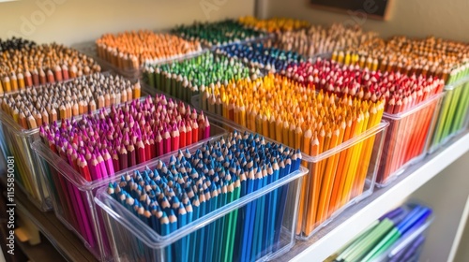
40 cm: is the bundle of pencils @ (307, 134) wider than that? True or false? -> false
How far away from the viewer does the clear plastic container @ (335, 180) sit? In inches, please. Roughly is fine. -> Its depth is about 27 in.
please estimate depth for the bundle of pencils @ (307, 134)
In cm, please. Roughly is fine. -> Looks like 65 cm.
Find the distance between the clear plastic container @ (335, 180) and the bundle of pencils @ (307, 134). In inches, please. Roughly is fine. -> Roughly 3 in.
